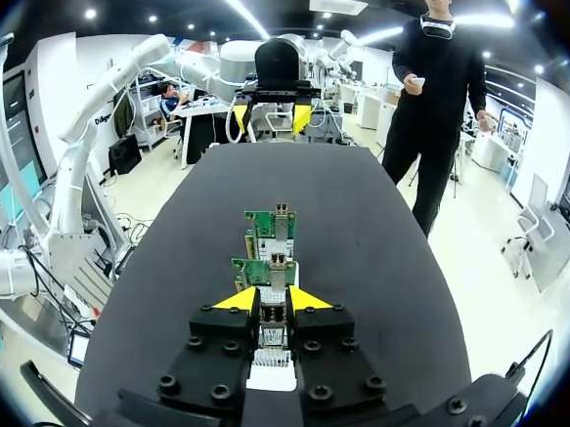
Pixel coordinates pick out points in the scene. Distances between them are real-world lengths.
[request] how far the spot at (245, 47) from the spot at (142, 298)
[reply] Roughly 0.576 m.
[request] What's the straight distance from the spot at (233, 48) over to the spot at (160, 106)?
[reply] approx 2.817 m
[request] For my depth test, please say which of the spot at (142, 298) and the spot at (379, 129) is the farther object.
[reply] The spot at (379, 129) lies farther out.
[request] Find the distance between the spot at (160, 106) and the camera.
[reply] 2.305 m from the camera.
[request] Find the depth of the spot at (409, 275).
[reply] 0.331 m or so.
[request] Estimate the camera's range to the spot at (441, 276).
[reply] Around 0.317 m.
[request] Let me check the distance from the spot at (441, 276) to the spot at (379, 129).
[reply] 3.212 m or so.
